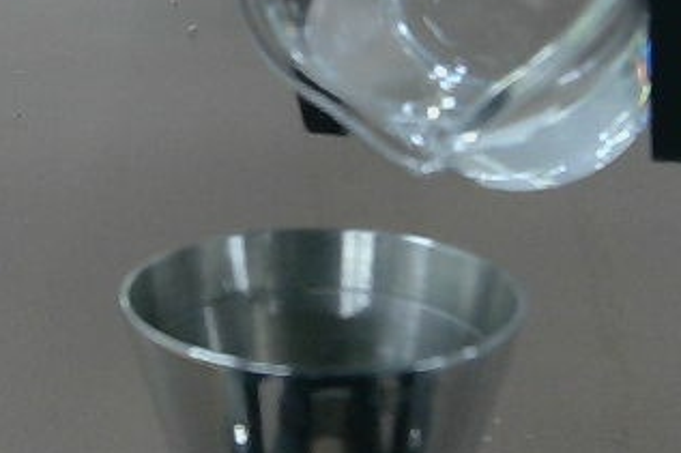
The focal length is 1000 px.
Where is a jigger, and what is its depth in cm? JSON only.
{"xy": [284, 447], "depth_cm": 10.4}
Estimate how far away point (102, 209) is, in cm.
41.1
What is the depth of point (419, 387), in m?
0.104
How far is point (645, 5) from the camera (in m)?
0.141
